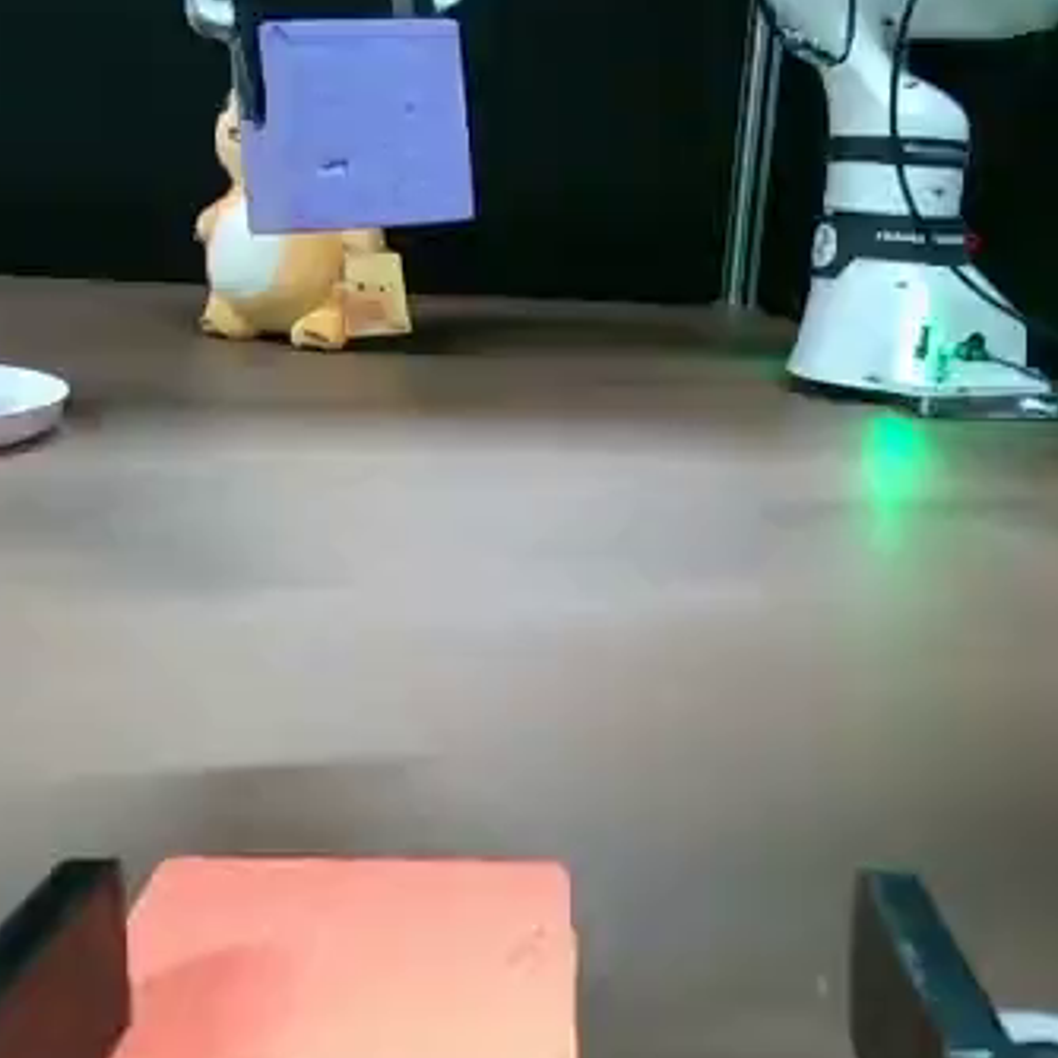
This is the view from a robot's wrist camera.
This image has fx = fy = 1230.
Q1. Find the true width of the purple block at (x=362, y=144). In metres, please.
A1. Approx. 0.065 metres

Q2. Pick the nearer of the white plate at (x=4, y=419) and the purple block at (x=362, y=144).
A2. The purple block

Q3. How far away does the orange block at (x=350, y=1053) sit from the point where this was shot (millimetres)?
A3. Approx. 139 millimetres

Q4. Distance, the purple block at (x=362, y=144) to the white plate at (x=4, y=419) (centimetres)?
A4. Approx. 37.2 centimetres

